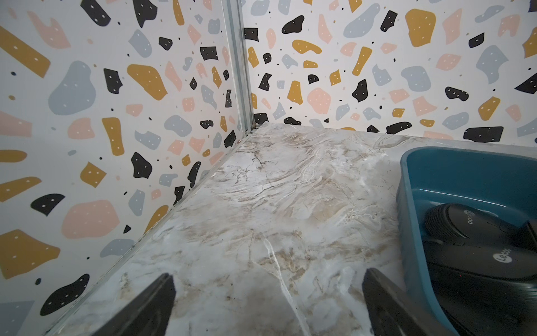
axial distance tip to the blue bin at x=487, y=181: 0.141 m
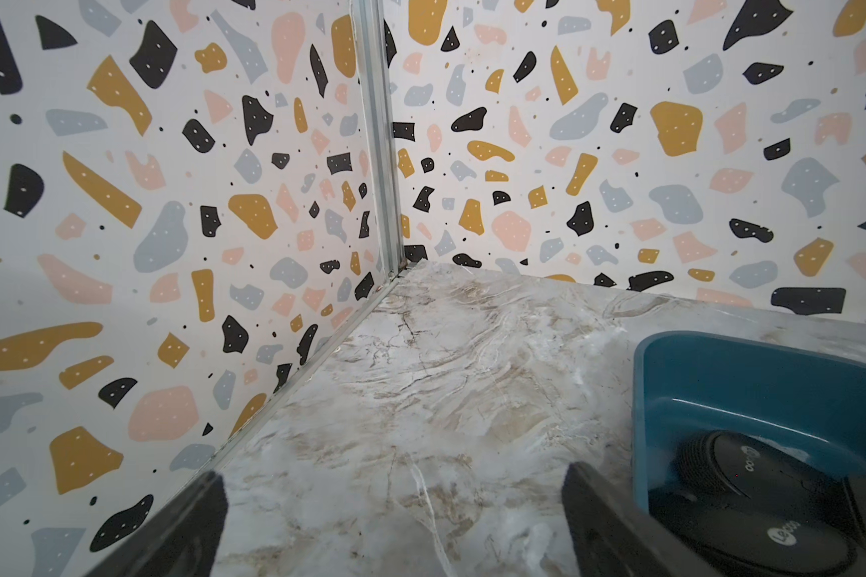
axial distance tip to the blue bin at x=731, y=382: 0.143 m
